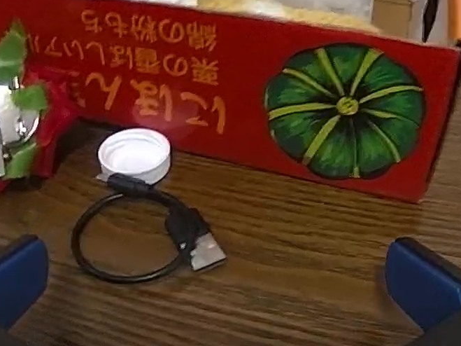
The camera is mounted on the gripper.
The white cap at pixel (138, 150) is at a depth of 8.5 inches.
To fit around the white cap at pixel (138, 150), the fingers should spread 1.2 inches.
In this image, the depth of the box at pixel (351, 109) is roughly 7.2 inches.
